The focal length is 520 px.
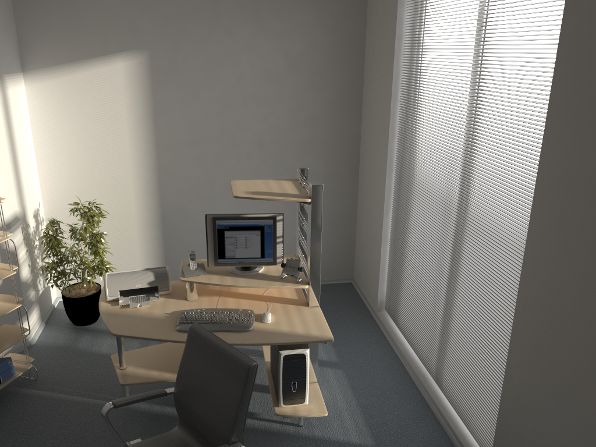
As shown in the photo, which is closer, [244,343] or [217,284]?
[244,343]

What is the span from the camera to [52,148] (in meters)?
4.61

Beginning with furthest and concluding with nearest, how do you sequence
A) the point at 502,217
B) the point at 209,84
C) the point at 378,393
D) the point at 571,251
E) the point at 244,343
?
the point at 209,84 → the point at 378,393 → the point at 244,343 → the point at 502,217 → the point at 571,251

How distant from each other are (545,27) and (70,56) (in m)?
3.69

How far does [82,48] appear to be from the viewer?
4.39 m

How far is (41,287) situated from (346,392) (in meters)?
2.86

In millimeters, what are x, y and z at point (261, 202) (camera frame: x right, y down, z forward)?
(-359, -204, 5092)

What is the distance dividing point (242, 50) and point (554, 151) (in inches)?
123

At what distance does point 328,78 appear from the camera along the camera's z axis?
4.82 meters

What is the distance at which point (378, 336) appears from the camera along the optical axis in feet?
14.7

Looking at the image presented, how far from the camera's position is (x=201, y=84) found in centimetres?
465

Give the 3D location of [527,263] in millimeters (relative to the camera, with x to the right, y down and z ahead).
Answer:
(1088, 189, 2446)

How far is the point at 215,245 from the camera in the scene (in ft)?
11.3

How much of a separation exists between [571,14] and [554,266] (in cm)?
105

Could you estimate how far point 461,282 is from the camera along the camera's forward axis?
326cm

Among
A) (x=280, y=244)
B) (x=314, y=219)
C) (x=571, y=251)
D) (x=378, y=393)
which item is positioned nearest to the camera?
(x=571, y=251)

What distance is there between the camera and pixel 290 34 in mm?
4638

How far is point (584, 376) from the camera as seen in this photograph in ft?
6.88

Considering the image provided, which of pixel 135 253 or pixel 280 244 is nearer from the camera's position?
pixel 280 244

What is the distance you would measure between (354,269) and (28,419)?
128 inches

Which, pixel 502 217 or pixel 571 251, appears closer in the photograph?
pixel 571 251

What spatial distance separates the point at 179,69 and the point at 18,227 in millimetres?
1885

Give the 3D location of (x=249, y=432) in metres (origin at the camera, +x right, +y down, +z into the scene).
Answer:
(-0.31, 1.35, 3.33)
